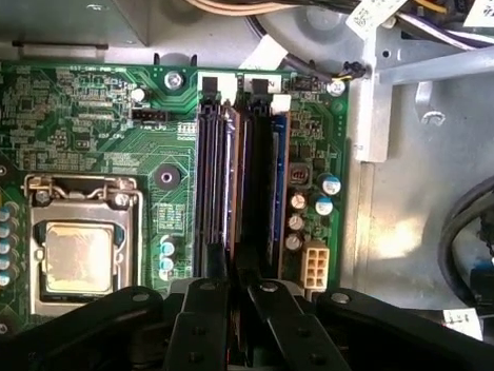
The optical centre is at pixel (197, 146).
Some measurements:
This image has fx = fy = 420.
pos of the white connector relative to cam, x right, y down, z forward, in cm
(5.1, 5.1, 18.1)
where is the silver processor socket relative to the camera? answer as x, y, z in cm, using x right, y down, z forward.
(-5.5, 5.0, 18.7)
